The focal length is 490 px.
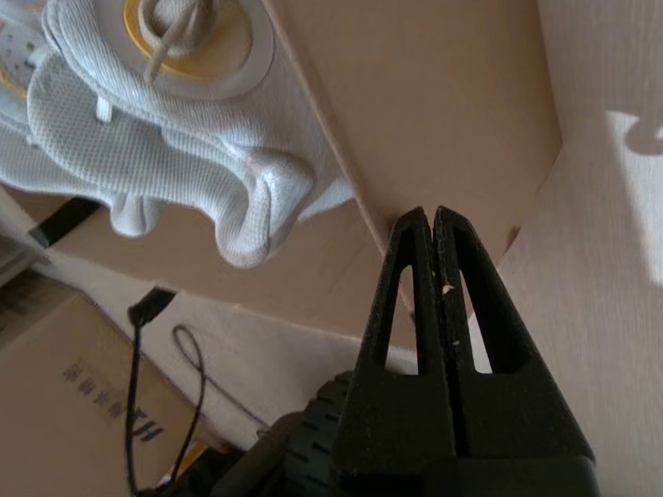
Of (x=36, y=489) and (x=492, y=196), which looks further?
(x=36, y=489)

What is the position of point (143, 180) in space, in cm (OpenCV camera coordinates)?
(-7.0, -2.6, 19.3)

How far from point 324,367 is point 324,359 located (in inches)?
0.98

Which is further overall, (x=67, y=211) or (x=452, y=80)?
(x=67, y=211)

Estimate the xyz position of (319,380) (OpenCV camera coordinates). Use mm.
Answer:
(-14, 170, 642)

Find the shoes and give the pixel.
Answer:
(153,139)

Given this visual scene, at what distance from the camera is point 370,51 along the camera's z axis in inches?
4.71

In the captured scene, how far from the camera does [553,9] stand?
0.583 feet

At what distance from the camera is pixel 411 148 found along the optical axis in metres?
0.136

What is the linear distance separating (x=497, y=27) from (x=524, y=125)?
0.133ft

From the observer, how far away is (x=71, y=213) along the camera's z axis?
1.246ft

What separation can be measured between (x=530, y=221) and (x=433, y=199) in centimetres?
13.6

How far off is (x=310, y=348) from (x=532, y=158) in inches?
16.88

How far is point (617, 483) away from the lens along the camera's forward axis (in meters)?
0.414

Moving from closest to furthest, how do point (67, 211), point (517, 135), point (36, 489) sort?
point (517, 135), point (67, 211), point (36, 489)

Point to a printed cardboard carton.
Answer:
(16, 390)

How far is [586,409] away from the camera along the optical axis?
1.178ft

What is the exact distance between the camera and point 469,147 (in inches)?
6.28

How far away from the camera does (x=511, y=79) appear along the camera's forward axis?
17.5 cm
